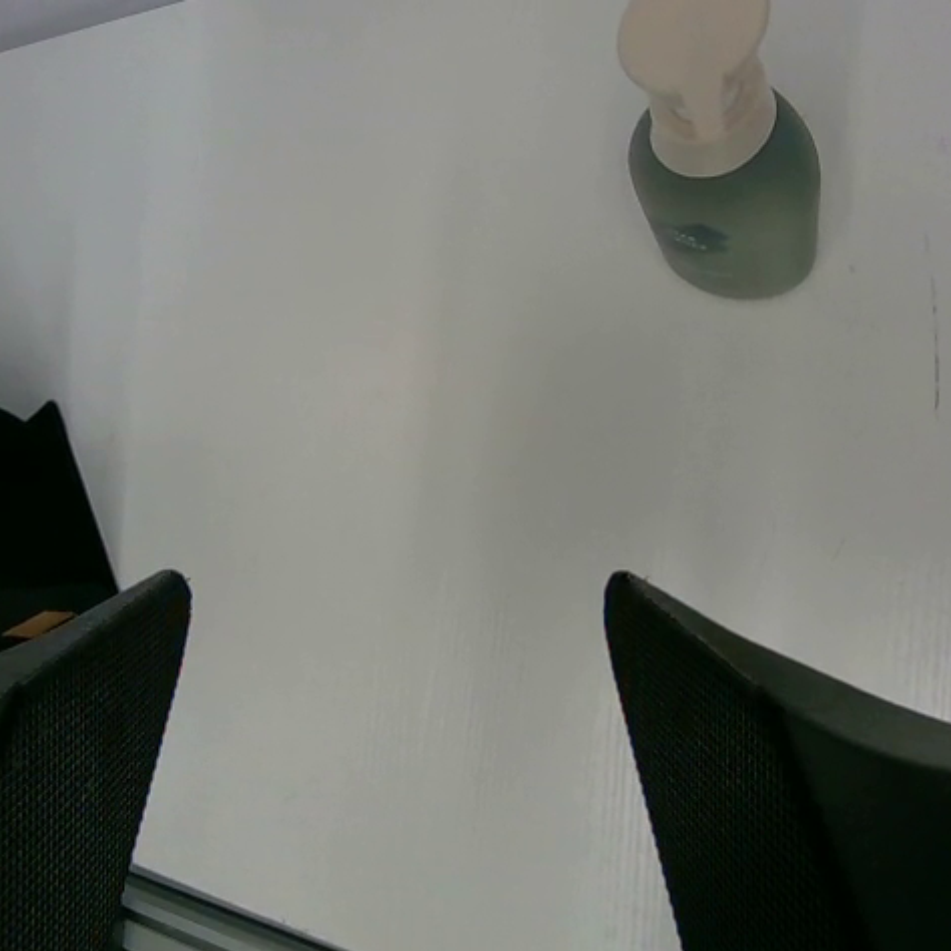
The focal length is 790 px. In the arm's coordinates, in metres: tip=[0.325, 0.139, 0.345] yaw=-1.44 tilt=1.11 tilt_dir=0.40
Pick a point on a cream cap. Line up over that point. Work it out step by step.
Cream cap: pixel (687, 51)
Going straight down, the gripper lands at: (677, 595)
Error right in the picture ~ 0.046 m
Error up in the picture ~ 0.174 m
Picture right, in the arm's axes = (cos(yaw), sin(yaw)) = (cos(-1.44), sin(-1.44)) = (0.130, -0.991)
Picture up, in the arm's axes = (-sin(yaw), cos(yaw)) = (0.991, 0.130)
Move = error right * picture right + error up * picture up = 0.046 * (0.130, -0.991) + 0.174 * (0.991, 0.130) = (0.178, -0.023) m
Target = tip + move = (0.325, 0.139) + (0.178, -0.023) = (0.503, 0.116) m
Length of the move = sqrt(0.178**2 + (-0.023)**2) = 0.179 m
Lined up before moving (within 0.02 m)? 0.179 >= 0.02, so no
